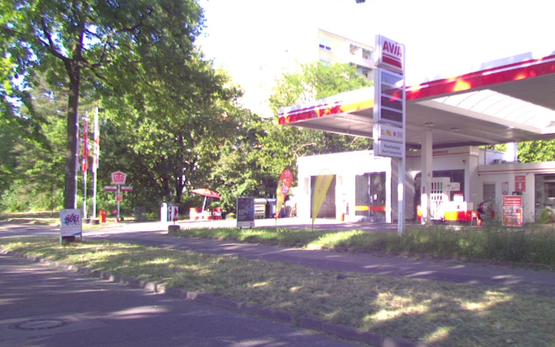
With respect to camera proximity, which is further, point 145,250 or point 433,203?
point 433,203

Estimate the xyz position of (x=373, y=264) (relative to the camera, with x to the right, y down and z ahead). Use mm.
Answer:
(2184, 2026, 10786)

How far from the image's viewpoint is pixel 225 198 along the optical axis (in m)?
37.0

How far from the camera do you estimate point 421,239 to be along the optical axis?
1282 cm

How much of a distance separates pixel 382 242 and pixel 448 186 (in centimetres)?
924

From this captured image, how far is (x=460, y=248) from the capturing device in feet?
38.2

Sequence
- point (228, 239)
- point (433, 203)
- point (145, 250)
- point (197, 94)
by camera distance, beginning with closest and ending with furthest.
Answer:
1. point (145, 250)
2. point (197, 94)
3. point (228, 239)
4. point (433, 203)

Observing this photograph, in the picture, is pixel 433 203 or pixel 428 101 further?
pixel 433 203

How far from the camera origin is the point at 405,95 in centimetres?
1467

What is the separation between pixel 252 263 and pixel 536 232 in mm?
6750

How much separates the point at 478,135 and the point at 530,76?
39.5 ft

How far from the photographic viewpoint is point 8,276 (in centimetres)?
1044

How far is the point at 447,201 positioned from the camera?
21.2 m

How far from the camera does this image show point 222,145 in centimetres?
3719

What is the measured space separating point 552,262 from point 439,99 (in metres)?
9.69

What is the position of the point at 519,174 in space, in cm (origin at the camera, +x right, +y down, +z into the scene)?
(1313, 3, 2500)

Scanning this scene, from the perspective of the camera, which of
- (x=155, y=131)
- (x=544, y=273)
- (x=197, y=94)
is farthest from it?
(x=155, y=131)

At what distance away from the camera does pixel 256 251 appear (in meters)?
13.9

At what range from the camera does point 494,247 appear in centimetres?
1107

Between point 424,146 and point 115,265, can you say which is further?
point 424,146

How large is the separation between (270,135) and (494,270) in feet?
99.9

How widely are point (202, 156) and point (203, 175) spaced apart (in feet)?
20.6

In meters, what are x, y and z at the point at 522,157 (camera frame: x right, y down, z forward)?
(15.48, -1.02, 29.09)
